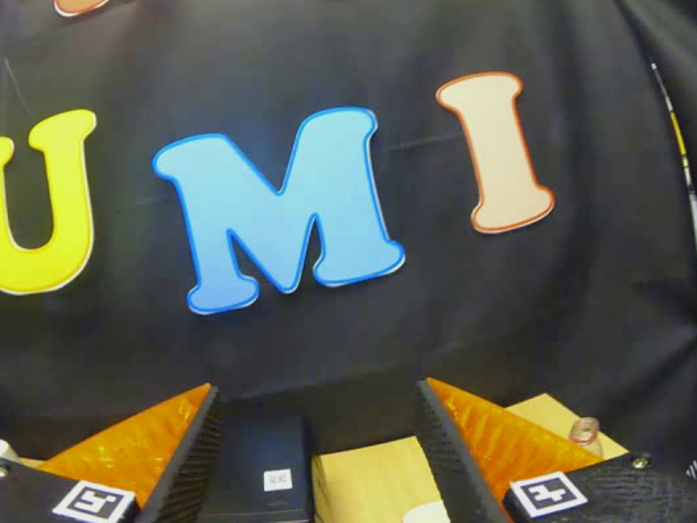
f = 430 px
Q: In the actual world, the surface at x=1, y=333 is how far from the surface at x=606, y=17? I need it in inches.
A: 53 in.
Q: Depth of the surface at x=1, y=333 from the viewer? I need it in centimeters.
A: 54 cm.
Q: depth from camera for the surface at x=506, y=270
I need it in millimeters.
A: 692 mm.
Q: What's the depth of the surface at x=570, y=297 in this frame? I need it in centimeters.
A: 72 cm.
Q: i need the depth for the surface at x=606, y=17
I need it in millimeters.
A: 611 mm.
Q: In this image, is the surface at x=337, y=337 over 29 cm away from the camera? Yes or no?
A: Yes.
